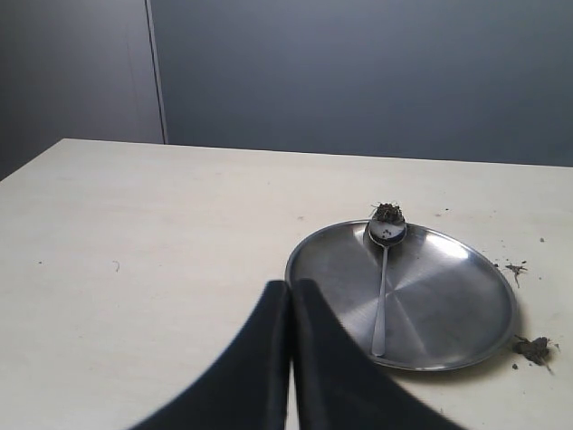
| depth to pixel (414, 152) | 0.992 m |
| pixel (524, 25) camera distance | 0.843 m |
| viewer distance to pixel (319, 247) | 0.460 m |
| pixel (564, 20) depth (from camera) | 0.831 m |
